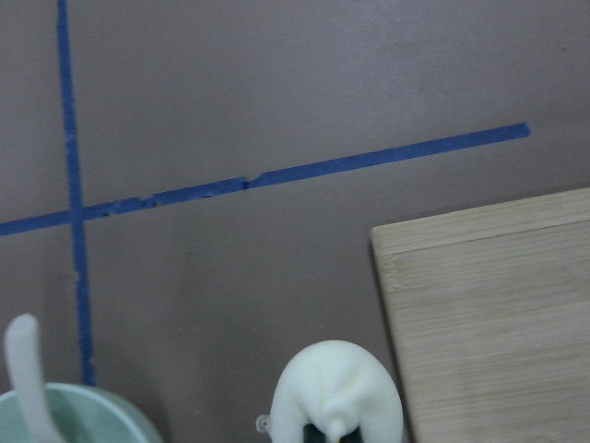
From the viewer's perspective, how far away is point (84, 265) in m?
0.304

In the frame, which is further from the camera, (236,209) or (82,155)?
(82,155)

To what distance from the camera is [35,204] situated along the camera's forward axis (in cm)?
31.7

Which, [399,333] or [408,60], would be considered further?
[408,60]

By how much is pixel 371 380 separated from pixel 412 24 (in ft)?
0.834

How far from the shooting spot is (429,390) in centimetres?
24.9

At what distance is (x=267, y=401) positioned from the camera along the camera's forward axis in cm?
27.3

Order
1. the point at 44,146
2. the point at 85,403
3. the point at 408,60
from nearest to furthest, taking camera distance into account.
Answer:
the point at 85,403
the point at 408,60
the point at 44,146

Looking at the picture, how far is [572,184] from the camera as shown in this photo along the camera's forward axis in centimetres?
27.4

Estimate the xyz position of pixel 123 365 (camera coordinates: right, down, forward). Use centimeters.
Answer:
(-11.7, 9.8, 28.7)

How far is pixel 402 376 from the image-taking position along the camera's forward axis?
0.254m

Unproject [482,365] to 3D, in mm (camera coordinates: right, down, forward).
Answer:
(109, 85, 249)

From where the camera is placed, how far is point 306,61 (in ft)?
1.029

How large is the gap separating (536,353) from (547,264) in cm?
5.2

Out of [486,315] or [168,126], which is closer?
[486,315]

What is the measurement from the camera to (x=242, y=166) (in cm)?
30.4

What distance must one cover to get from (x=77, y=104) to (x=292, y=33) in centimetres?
17.4

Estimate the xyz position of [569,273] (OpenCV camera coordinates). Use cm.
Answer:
(16.2, 3.2, 25.2)

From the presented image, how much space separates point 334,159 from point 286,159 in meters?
0.034

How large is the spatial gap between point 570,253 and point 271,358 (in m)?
0.194

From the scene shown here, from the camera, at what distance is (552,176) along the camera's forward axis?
10.88 inches

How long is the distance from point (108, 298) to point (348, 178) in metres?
0.187

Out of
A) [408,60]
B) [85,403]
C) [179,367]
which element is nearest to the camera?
[85,403]
